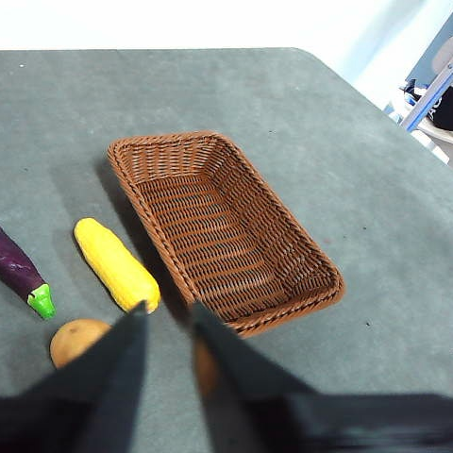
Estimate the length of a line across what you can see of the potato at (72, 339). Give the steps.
True size ≈ 4.8 cm
Endpoints: (51, 356), (96, 320)
Apparent size = √((96 − 51)² + (356 − 320)²) = 58 px
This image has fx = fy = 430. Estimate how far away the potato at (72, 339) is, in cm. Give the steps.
Distance = focal length × true size / apparent size = 430 × 4.8 / 58 = 35.6 cm
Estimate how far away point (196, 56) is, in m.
0.916
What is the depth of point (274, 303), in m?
0.506
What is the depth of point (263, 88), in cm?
89.8
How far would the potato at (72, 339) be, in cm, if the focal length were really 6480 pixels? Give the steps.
Distance = focal length × true size / apparent size = 6480 × 4.8 / 58 = 536.3 cm
